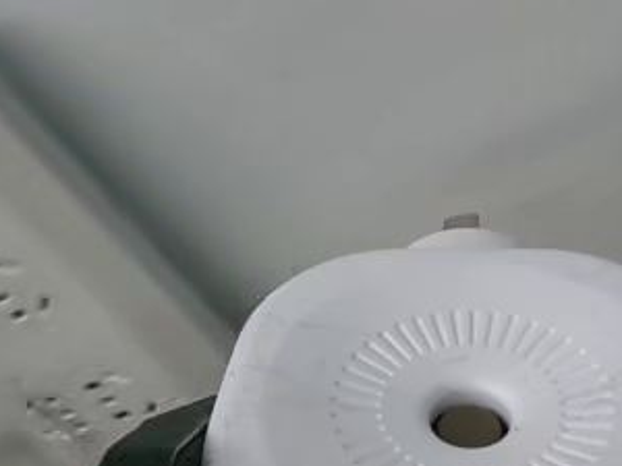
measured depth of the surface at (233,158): 25.6 centimetres.
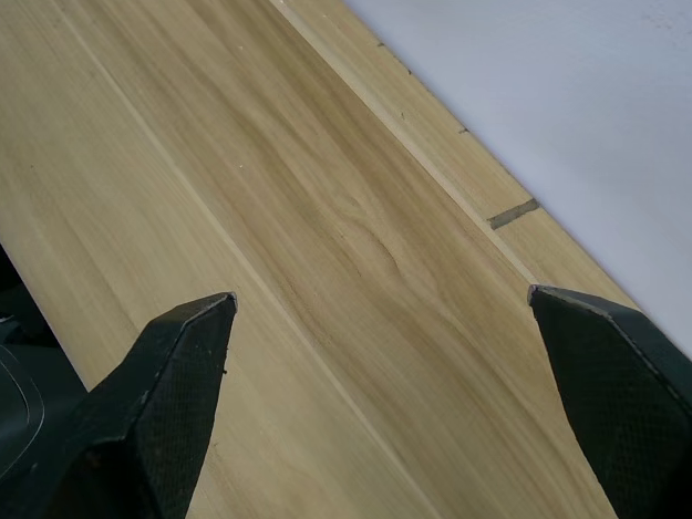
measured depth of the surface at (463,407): 22.5 centimetres.
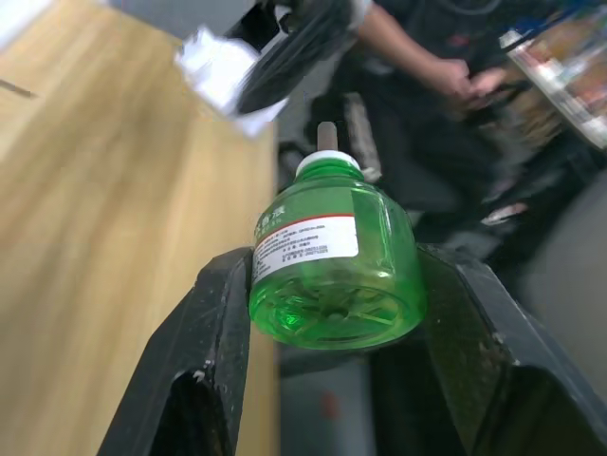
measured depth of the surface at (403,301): 8.1 centimetres.
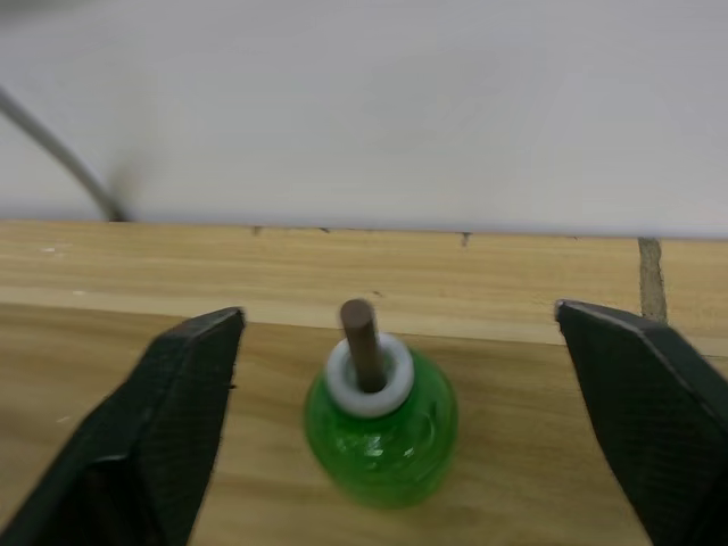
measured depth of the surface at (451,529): 12.7 centimetres.
